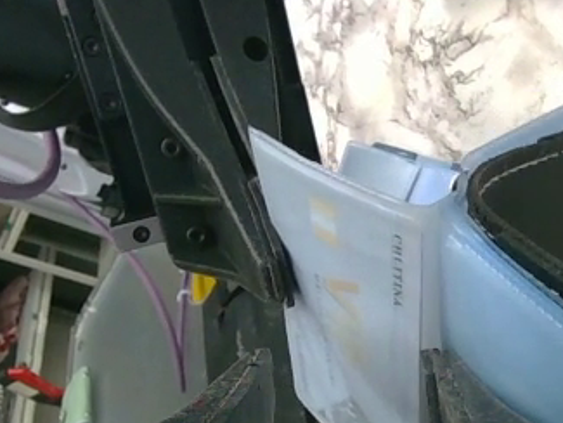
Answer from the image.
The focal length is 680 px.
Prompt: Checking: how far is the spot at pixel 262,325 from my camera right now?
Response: 22.4 inches

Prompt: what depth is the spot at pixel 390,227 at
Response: 5.4 inches

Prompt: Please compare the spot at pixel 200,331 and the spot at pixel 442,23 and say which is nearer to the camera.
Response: the spot at pixel 442,23

